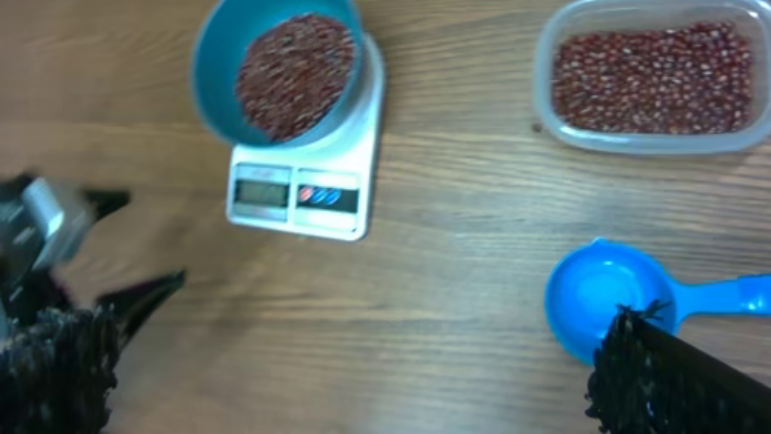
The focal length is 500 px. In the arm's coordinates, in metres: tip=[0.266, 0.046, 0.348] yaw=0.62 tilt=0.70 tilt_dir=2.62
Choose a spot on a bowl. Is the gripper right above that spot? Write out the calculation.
Bowl: at (656, 10)
Going straight down, the gripper lands at: (503, 274)
Gap right in the image: about 0.124 m
Gap up in the image: about 0.196 m
Image right, in the arm's axes = (cos(yaw), sin(yaw)) = (cos(0.62), sin(0.62)) = (0.814, 0.581)
Image up, in the arm's axes = (-sin(yaw), cos(yaw)) = (-0.581, 0.814)
Move = gap right * image right + gap up * image up = 0.124 * (0.814, 0.581) + 0.196 * (-0.581, 0.814) = (-0.013, 0.232) m
New position = tip + move = (0.266, 0.046) + (-0.013, 0.232) = (0.253, 0.278) m
Distance to move = sqrt((-0.013)^2 + 0.232^2) = 0.232 m
Lined up (within 0.02 m)? 0.232 >= 0.02, so no
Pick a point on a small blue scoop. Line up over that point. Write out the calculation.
Small blue scoop: at (605, 277)
Going straight down, the gripper lands at: (503, 274)
Gap right in the image: about 0.078 m
Gap up in the image: about -0.001 m
Image right, in the arm's axes = (cos(yaw), sin(yaw)) = (cos(0.62), sin(0.62)) = (0.814, 0.581)
Image up, in the arm's axes = (-sin(yaw), cos(yaw)) = (-0.581, 0.814)
Move = gap right * image right + gap up * image up = 0.078 * (0.814, 0.581) + (-0.001) * (-0.581, 0.814) = (0.064, 0.045) m
New position = tip + move = (0.266, 0.046) + (0.064, 0.045) = (0.330, 0.091) m
Distance to move = sqrt(0.064^2 + 0.045^2) = 0.078 m
Lined up before moving (within 0.02 m)? 0.078 >= 0.02, so no
